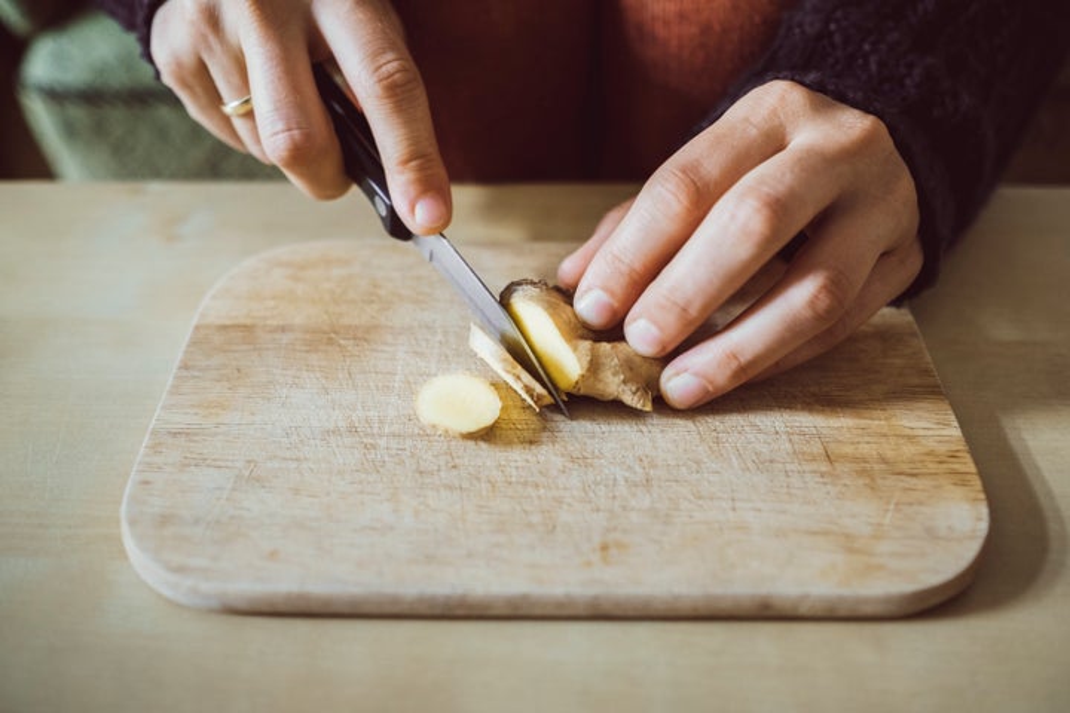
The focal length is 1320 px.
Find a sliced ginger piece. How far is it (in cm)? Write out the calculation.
Position in the image: (580, 348)
Endpoints: (503, 291), (653, 403)
Span in pixels = √((653 - 503)² + (403 - 291)²) = 187 px
Physical span ≈ 6.0 cm
Distance from the camera = focal length × physical span / span in pixels = 1320 × 6.0 / 187 = 42.4 cm
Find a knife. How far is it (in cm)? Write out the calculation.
Position in the image: (428, 245)
Endpoints: (312, 67), (565, 415)
Span in pixels = √((565 - 312)² + (415 - 67)²) = 430 px
Physical span ≈ 14.5 cm
Distance from the camera = focal length × physical span / span in pixels = 1320 × 14.5 / 430 = 44.5 cm
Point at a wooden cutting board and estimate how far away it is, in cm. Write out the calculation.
Position in the image: (544, 486)
Endpoints: (146, 438), (984, 510)
Span in pixels = √((984 - 146)² + (510 - 438)²) = 841 px
Physical span ≈ 25.4 cm
Distance from the camera = focal length × physical span / span in pixels = 1320 × 25.4 / 841 = 39.9 cm
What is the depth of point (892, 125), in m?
0.43
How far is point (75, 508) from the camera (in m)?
0.40
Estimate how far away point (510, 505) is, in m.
0.39
